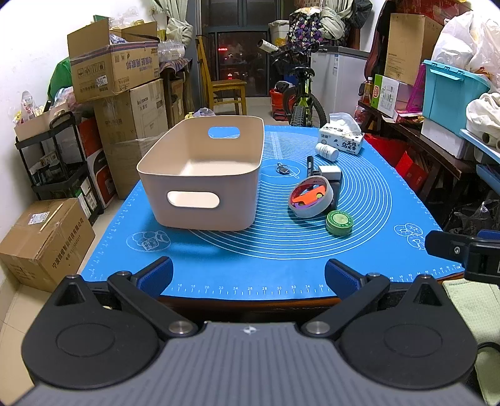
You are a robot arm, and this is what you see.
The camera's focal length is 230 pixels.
Before I pick it up, is the white tape roll at (309,210) wider than 5cm? Yep
what depth is the black rack at (75,174) at I'd say 88.7cm.
Between the beige bin at (200,182) and the white tape roll at (309,210), which is at greater depth? Farther: the white tape roll
